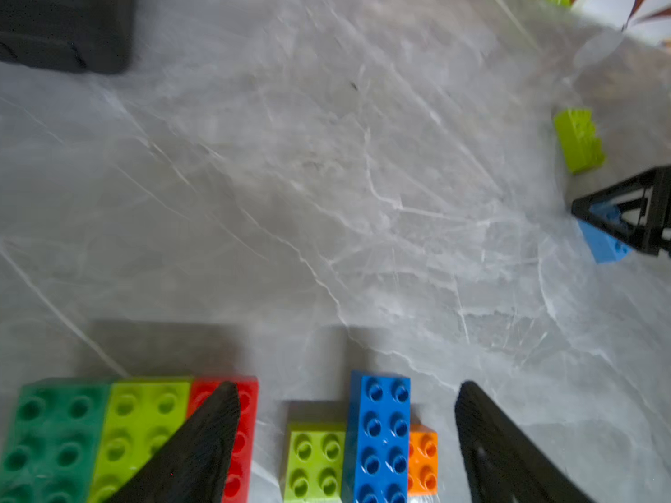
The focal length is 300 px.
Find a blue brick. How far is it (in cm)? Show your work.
Position in the image: (377, 426)
Edges: (346, 436), (409, 438)
Size in the image = sqrt((409 - 346)**2 + (438 - 436)**2) = 63 px
Real size ~ 3.5 cm
Distance = focal length * real size / size in the image = 300 * 3.5 / 63 = 16.7 cm
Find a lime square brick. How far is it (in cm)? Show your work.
Position in the image: (317, 441)
Edges: (287, 460), (342, 464)
Size in the image = sqrt((342 - 287)**2 + (464 - 460)**2) = 55 px
Real size ~ 3.2 cm
Distance = focal length * real size / size in the image = 300 * 3.2 / 55 = 17.5 cm
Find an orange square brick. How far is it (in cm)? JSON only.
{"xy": [422, 436], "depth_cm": 19.4}
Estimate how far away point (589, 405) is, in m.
0.267
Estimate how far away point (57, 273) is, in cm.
16.8
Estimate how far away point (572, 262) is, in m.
0.302
